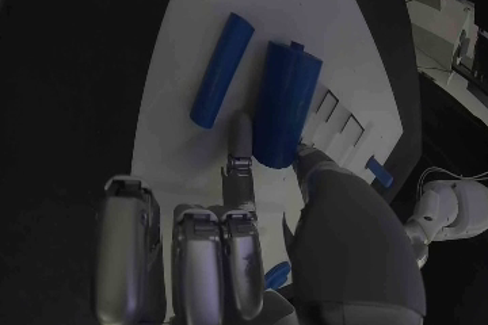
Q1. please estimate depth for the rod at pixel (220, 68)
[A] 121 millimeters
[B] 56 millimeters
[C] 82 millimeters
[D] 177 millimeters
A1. C

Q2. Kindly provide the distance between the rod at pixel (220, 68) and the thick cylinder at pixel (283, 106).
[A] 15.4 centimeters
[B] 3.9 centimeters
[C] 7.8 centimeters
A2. B

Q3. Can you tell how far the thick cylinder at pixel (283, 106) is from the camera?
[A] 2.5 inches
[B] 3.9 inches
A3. B

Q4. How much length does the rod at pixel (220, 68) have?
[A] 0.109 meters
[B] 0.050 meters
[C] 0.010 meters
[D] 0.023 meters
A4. B

